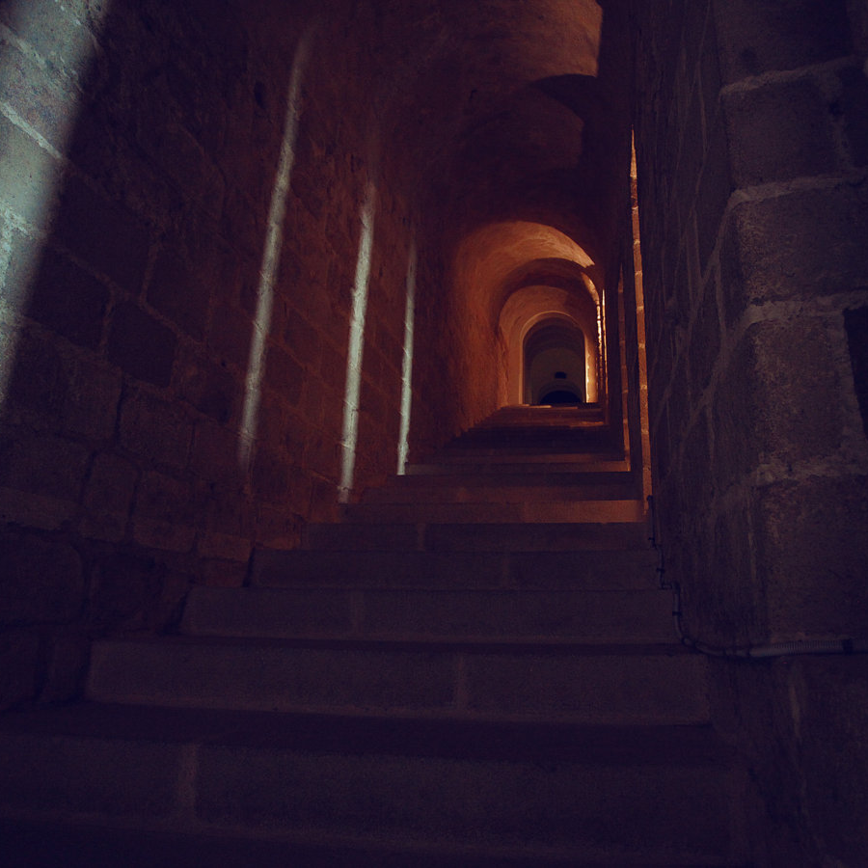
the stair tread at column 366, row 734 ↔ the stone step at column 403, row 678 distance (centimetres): 23
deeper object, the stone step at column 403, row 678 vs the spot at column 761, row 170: stone step at column 403, row 678
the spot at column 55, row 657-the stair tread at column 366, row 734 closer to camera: stair tread at column 366, row 734
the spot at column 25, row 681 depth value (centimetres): 191
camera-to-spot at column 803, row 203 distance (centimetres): 136
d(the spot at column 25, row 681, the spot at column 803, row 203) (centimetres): 221
